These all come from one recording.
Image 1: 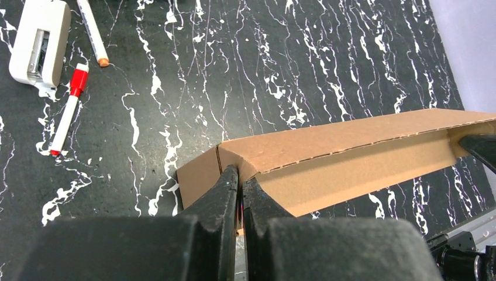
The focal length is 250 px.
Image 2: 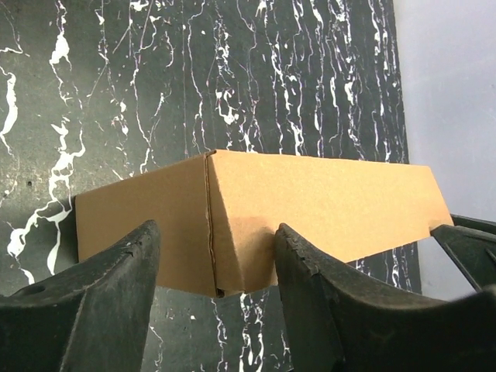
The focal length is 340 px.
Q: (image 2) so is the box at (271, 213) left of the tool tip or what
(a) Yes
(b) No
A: b
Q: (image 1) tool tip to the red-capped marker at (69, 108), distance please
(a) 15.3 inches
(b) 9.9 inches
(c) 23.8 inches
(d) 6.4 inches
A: b
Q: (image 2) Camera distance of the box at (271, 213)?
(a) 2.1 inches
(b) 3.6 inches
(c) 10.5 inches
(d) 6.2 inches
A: d
